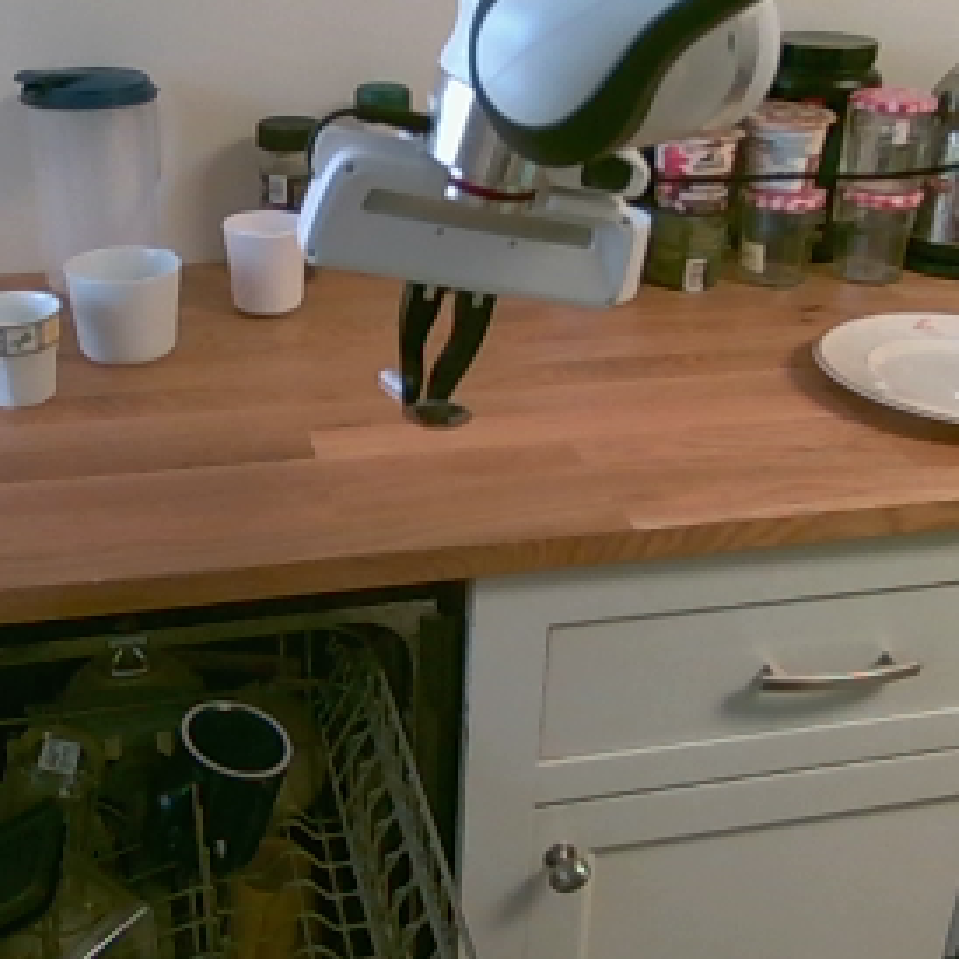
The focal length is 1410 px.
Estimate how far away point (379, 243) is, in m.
0.826
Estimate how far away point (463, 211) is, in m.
0.823
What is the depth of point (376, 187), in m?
0.810
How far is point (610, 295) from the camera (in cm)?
85.7
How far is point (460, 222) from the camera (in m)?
0.824
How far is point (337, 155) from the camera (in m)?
0.798
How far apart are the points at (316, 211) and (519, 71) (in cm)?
20.2
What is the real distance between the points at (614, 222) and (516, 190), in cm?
6.6
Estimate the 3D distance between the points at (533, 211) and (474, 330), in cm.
8.6
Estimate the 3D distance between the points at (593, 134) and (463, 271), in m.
0.206
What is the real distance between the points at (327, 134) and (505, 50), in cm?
18.3
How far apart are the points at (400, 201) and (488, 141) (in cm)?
6.8
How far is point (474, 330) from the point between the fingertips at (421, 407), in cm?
6.8
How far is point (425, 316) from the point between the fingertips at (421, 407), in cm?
7.2
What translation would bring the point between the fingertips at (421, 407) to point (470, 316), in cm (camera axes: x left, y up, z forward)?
-2.8, 5.5, -4.3
